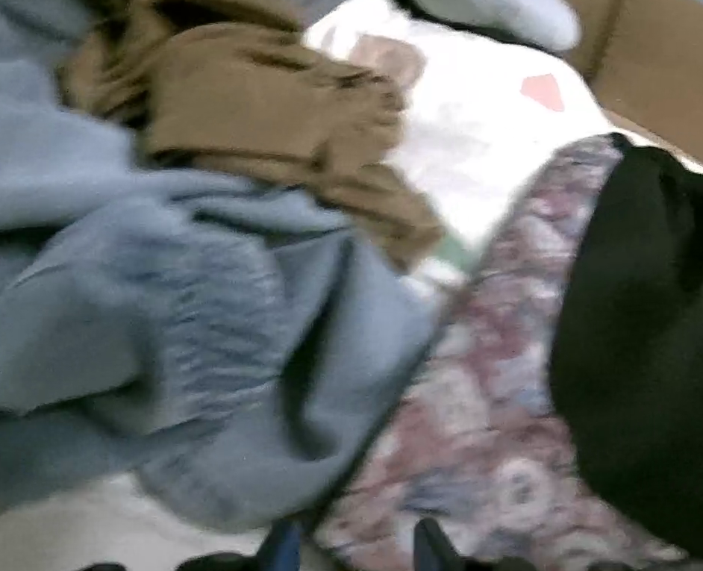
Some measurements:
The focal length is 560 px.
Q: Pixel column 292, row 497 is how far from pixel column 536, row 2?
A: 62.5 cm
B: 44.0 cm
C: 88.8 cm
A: A
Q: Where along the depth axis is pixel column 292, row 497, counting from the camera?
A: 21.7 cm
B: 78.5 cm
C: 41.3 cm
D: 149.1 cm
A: A
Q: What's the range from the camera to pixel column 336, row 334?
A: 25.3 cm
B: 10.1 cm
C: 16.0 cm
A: A
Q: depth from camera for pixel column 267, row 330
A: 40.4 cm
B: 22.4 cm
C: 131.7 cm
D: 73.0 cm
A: B
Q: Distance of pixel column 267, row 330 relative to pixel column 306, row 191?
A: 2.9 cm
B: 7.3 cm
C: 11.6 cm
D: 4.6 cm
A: C
